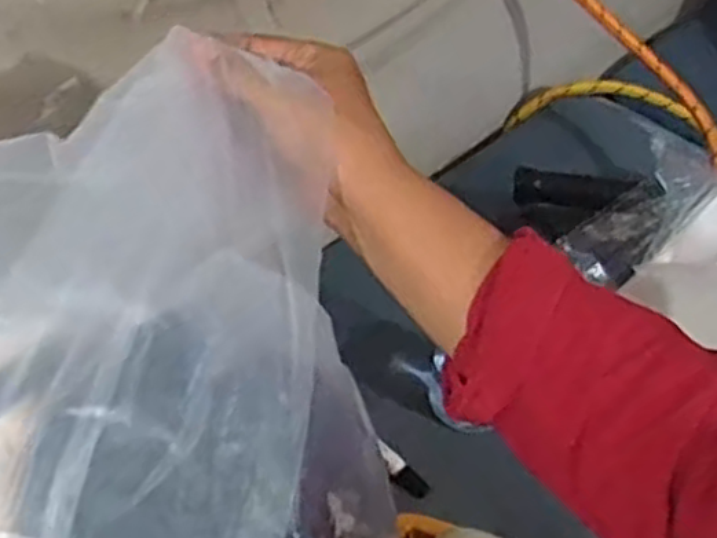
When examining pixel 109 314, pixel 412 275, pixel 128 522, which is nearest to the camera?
pixel 128 522

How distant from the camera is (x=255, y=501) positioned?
1.073ft

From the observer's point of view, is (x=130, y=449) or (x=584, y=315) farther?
(x=584, y=315)

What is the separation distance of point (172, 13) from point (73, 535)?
0.366 m

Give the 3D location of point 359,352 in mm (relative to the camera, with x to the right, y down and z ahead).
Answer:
(3, 68, 716)

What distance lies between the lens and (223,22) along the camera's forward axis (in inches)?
24.06

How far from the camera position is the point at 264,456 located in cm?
33.6

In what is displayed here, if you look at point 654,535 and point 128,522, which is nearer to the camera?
point 128,522

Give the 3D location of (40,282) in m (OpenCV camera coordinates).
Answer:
(-0.124, 0.005, 0.365)

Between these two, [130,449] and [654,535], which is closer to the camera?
[130,449]

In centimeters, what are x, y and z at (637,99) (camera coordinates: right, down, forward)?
(34.2, -20.6, 103.9)

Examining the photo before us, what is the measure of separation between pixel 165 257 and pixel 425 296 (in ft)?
0.378

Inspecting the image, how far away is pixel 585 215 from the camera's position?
0.785 metres

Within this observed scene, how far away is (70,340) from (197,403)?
0.057 m

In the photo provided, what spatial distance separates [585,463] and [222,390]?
155 mm

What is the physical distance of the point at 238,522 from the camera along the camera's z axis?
0.323 metres

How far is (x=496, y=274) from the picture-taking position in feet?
1.263

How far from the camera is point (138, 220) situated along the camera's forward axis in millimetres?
373

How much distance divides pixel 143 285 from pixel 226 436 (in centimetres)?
6.9

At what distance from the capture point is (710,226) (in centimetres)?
84.7

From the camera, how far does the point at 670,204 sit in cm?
77.4

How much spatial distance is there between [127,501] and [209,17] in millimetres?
377

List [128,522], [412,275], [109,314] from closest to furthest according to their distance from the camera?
[128,522] → [109,314] → [412,275]
